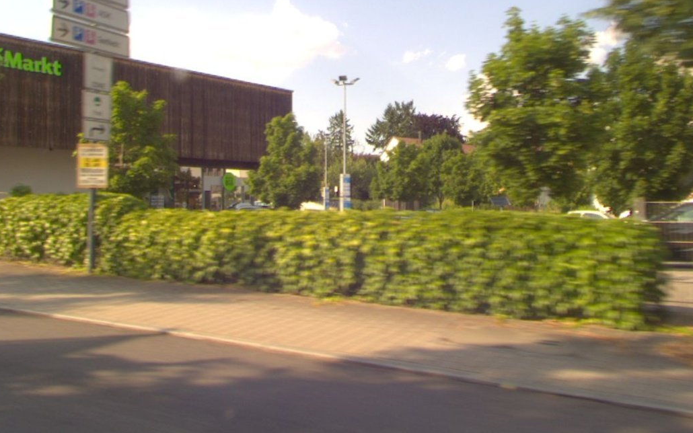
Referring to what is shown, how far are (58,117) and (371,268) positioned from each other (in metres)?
31.7

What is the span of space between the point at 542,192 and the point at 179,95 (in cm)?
3070

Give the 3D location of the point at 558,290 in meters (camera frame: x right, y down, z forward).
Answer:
(2.23, 0.74, 7.11)

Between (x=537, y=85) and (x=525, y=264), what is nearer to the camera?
(x=525, y=264)

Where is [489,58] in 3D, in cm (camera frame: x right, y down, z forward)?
(338, -359, 1558)

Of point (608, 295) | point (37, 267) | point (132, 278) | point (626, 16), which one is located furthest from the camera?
point (37, 267)

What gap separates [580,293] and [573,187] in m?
8.17

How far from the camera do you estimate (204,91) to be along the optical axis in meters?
43.0

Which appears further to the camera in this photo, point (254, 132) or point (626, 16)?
point (254, 132)

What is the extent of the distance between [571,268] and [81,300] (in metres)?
5.93

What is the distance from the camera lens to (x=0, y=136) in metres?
32.5

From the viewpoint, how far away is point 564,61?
1407 cm

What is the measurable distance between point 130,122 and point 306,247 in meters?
18.6

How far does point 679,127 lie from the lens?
2011cm

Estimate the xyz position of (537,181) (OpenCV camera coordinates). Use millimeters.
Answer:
(4382, -793, 15292)

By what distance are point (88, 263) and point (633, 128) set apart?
16100 mm

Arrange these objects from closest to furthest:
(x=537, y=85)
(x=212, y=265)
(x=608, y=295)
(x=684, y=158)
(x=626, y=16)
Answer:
(x=626, y=16), (x=608, y=295), (x=212, y=265), (x=537, y=85), (x=684, y=158)

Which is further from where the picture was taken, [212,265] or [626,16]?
[212,265]

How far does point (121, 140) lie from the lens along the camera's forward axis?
81.2 feet

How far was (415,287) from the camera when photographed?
26.1ft

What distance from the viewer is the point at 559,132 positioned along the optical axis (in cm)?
1394

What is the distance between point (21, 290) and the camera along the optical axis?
917 cm

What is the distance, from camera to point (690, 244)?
695 cm
